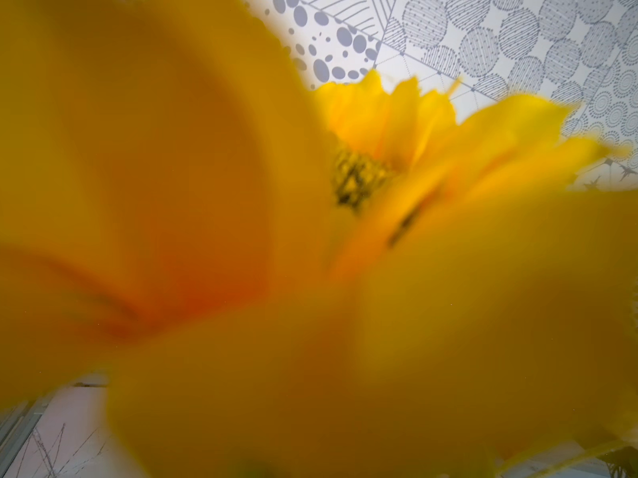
Along the depth axis, the point at (46, 437) lies beyond the point at (249, 399) by 31 centimetres.
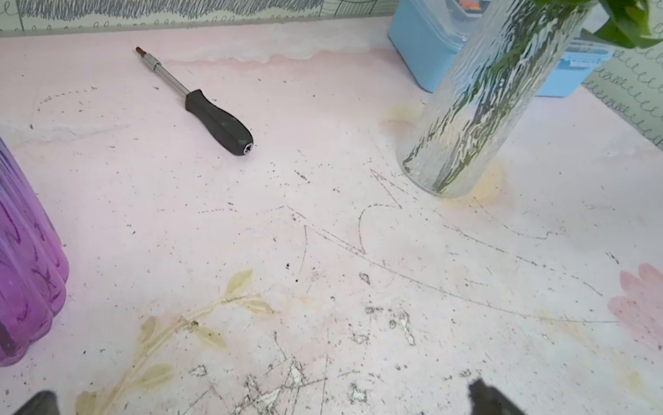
Along the depth axis, the point at (363, 32) lies beyond the point at (219, 286) by 30 centimetres.
